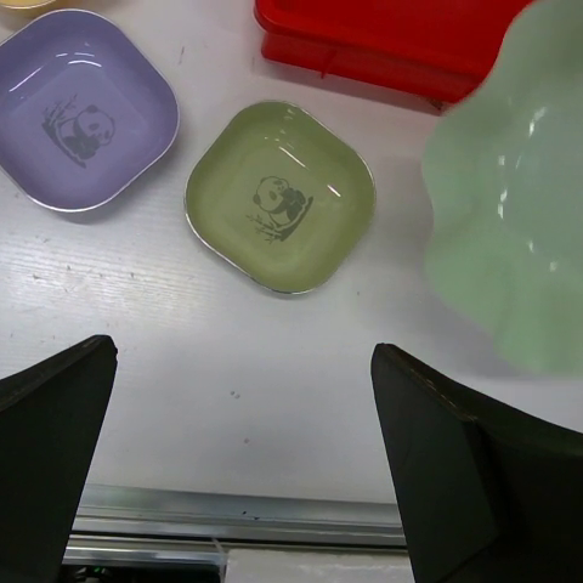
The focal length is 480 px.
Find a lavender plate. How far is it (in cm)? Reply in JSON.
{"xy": [63, 103], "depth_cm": 39.4}
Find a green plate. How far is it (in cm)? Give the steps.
Location: (279, 199)
Edge pixels: (212, 144), (349, 251)
Size in the image = sqrt((349 - 212)^2 + (251 - 144)^2) = 174 px
Real size: about 14.6 cm
Distance = focal length * real size / size in the image = 480 * 14.6 / 174 = 40.3 cm
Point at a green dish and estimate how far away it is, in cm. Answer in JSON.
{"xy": [536, 167], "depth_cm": 28.1}
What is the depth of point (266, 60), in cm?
42.8
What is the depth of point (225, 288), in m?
0.41
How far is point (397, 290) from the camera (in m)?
0.44
